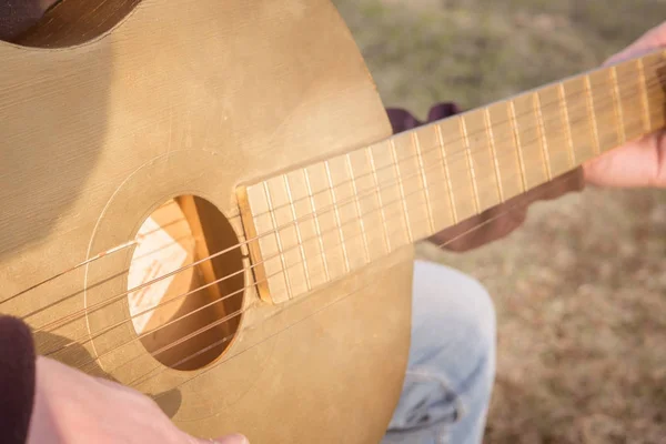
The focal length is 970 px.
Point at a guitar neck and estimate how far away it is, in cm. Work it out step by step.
Position in the image: (441, 174)
Edge pixels: (251, 251), (664, 81)
Size in the image = √((664 - 251)² + (251 - 81)²) = 447 px
Actual size ≈ 24.8 cm
Depth = focal length × actual size / size in the image = 970 × 24.8 / 447 = 53.8 cm
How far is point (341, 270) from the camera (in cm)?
51.5
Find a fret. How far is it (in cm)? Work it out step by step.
Position in the image: (278, 241)
Edge pixels: (265, 182), (290, 298)
Size in the image = √((290 - 265)² + (298 - 182)²) = 119 px
Actual size ≈ 5.9 cm
Depth = focal length × actual size / size in the image = 970 × 5.9 / 119 = 48.1 cm
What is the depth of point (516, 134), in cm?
57.5
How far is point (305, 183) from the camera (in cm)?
49.6
